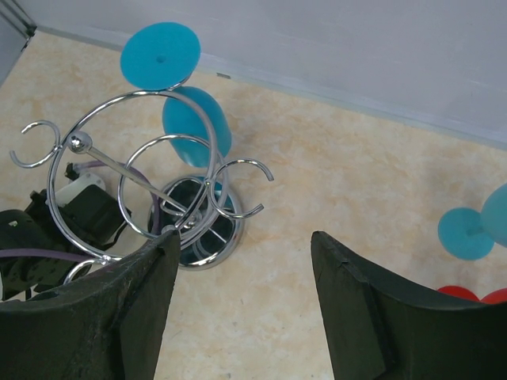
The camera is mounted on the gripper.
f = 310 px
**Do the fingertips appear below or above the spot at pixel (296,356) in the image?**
above

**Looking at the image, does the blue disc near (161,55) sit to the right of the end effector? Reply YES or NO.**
NO

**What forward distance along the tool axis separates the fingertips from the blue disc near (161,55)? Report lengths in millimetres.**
~196 mm

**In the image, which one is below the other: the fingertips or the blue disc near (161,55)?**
the fingertips

